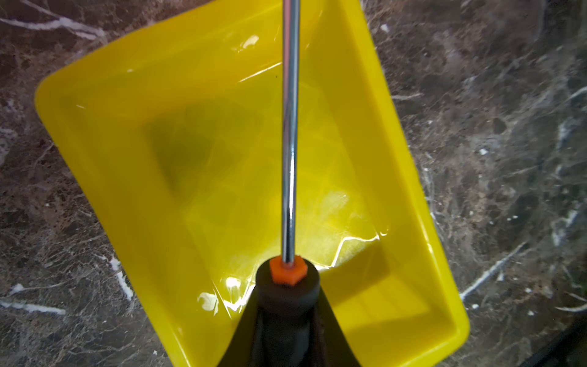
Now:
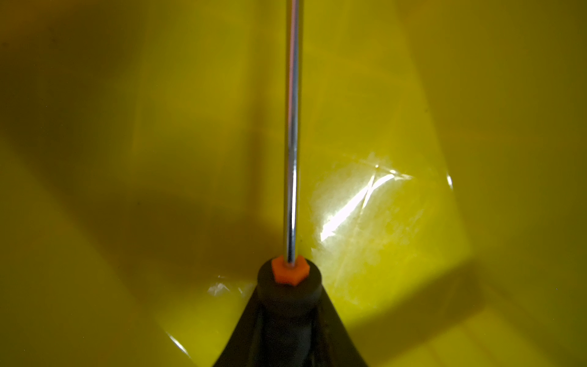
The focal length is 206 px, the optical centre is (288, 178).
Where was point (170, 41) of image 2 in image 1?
[234, 119]
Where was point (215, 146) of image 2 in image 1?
[247, 166]
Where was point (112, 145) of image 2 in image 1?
[199, 160]
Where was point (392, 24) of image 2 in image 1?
[330, 121]
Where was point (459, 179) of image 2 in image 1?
[363, 191]
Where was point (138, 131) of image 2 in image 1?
[213, 155]
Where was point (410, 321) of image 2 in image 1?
[347, 280]
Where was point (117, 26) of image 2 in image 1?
[213, 111]
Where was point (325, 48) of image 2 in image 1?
[302, 127]
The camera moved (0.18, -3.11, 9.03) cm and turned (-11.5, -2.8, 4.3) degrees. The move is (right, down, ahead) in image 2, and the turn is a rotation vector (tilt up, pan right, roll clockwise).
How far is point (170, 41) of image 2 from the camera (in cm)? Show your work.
Match in image 1: (234, 119)
Lens distortion: small, but non-square pixels can throw off triangulation
Depth by eye ≈ 7.7 cm
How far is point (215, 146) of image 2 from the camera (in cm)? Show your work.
Match in image 1: (247, 166)
Lens distortion: small
With the camera's turn undone = (247, 166) rotated by (11.5, 2.8, -4.3) degrees = (254, 127)
Shift in x = 254 − 215 = 39 px
Pixels from centre = 254 − 288 = -34 px
Depth = (focal length × move right − pixels from centre × move ahead) / shift = (206 × 0.18 − (-34) × 9.03) / 39 = (37.08 − (-307.02)) / 39 = 344.1 / 39 = 8.8 cm
